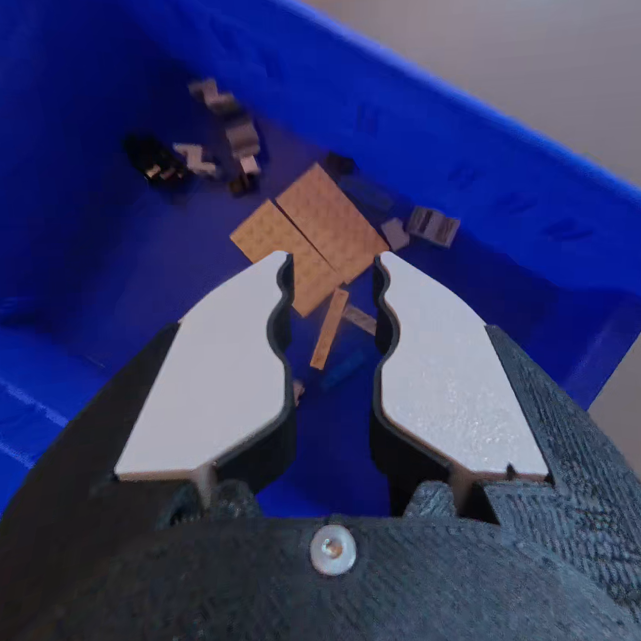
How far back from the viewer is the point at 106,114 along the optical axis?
8.16 inches

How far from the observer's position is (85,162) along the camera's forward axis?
0.22 metres

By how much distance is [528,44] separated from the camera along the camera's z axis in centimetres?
19.7

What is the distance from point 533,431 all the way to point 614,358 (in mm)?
135

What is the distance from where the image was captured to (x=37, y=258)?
22.8 centimetres

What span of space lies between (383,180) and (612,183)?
0.11 metres

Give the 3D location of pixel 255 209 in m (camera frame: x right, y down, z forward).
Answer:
(-0.037, -0.066, 0.227)

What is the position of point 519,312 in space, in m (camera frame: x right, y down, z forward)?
(0.113, -0.005, 0.216)

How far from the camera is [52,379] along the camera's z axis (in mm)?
223

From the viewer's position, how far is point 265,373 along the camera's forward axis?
0.270 ft

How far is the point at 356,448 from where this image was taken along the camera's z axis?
0.24 m

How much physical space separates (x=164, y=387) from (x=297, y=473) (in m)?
0.18

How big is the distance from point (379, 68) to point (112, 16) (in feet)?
0.48

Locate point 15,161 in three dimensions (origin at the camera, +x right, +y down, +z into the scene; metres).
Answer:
(-0.143, -0.076, 0.183)

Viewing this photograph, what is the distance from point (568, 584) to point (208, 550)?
0.04 metres

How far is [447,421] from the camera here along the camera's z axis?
0.07 metres

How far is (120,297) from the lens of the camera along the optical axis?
242mm
